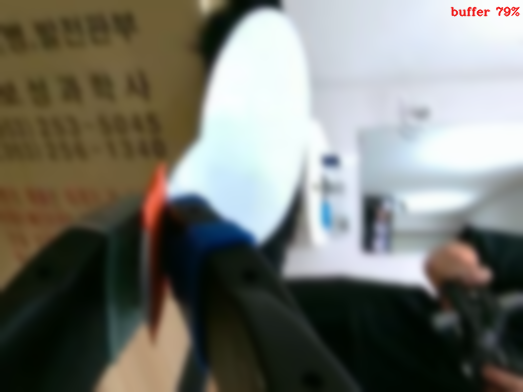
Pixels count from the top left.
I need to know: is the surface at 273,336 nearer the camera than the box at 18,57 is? Yep.
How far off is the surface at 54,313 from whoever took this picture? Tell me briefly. Around 75 millimetres.
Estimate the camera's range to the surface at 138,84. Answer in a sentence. It's roughly 140 millimetres from the lens.
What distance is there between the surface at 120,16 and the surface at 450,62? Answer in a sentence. I get 2308 millimetres.
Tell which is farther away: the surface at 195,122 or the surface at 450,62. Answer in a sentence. The surface at 450,62 sits farther back.
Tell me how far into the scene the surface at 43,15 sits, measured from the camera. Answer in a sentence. It's 132 millimetres away.
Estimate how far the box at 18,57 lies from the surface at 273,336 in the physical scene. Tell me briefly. About 115 millimetres apart.
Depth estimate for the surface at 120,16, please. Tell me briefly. Somewhere near 130 millimetres.
